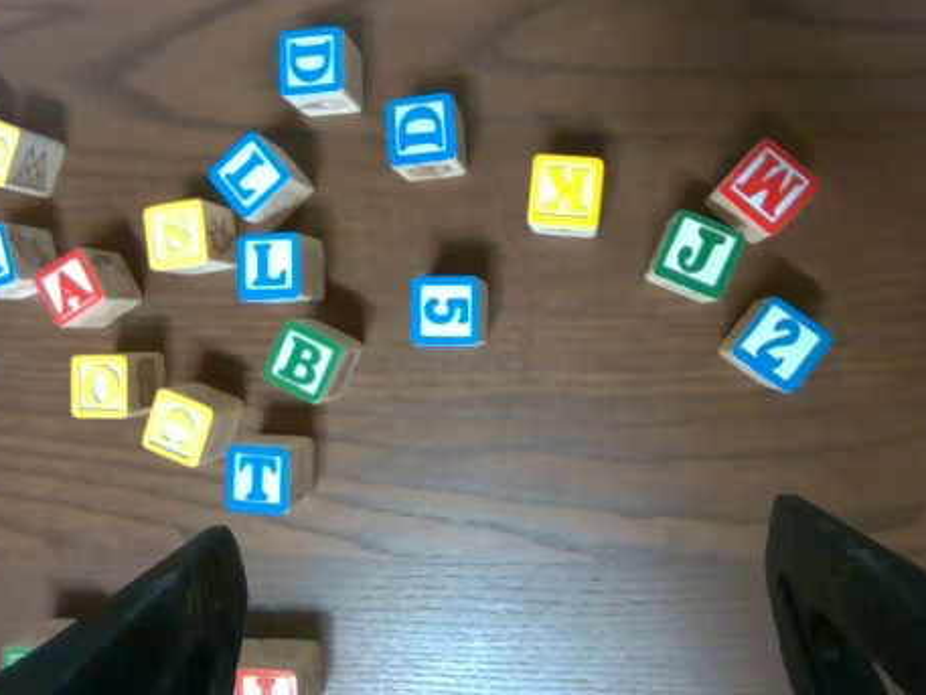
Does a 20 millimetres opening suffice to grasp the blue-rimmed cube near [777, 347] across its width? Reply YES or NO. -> NO
